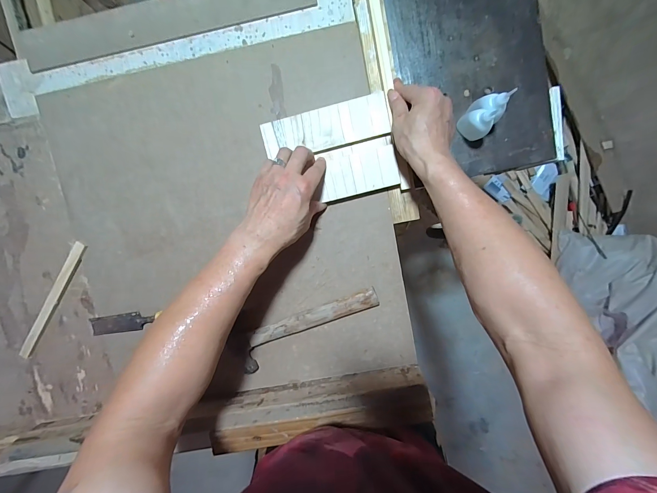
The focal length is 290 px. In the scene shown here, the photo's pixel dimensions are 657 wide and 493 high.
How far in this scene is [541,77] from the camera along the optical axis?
0.472 meters

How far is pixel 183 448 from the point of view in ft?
1.631

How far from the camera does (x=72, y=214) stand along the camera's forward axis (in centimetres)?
49.7

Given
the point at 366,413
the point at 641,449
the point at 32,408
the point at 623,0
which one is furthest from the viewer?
the point at 623,0

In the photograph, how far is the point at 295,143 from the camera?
448mm

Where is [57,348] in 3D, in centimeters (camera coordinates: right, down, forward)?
(-49.2, 18.6, 52.6)

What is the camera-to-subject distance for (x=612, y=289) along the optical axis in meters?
1.054

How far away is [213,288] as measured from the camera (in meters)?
0.329

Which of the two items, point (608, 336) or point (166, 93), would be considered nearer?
point (166, 93)

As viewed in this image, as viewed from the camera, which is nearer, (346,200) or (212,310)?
(212,310)

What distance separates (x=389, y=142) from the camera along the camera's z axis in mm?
445

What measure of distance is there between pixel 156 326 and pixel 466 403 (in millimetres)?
1424

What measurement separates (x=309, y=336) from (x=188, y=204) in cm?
30.3

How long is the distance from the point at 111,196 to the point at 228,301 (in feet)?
1.087

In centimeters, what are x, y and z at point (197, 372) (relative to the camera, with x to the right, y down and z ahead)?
(-14.1, 13.6, 31.2)

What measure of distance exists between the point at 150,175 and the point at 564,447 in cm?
59.9

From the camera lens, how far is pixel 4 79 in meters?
0.481

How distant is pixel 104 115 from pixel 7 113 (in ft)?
0.606

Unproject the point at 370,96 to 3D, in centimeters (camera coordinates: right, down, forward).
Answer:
(6.4, -22.6, 43.6)

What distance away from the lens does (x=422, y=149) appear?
0.369 meters

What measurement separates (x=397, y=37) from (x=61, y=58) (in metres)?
0.554

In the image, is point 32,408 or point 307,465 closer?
point 307,465

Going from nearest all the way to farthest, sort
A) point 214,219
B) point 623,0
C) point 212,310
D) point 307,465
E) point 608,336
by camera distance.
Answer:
1. point 307,465
2. point 212,310
3. point 214,219
4. point 623,0
5. point 608,336
